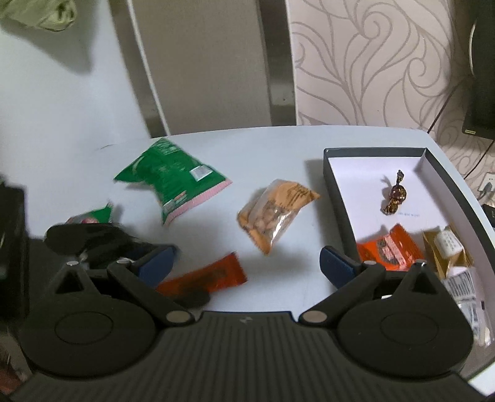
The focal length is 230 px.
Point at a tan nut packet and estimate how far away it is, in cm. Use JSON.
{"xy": [275, 209], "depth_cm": 22.9}
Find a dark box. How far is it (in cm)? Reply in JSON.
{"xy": [337, 186], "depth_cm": 21.7}
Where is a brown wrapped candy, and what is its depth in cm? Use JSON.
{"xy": [396, 193], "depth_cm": 23.4}
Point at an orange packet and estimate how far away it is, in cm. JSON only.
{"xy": [390, 250], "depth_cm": 17.4}
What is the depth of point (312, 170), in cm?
31.0
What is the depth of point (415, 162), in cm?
26.7
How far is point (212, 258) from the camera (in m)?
0.23
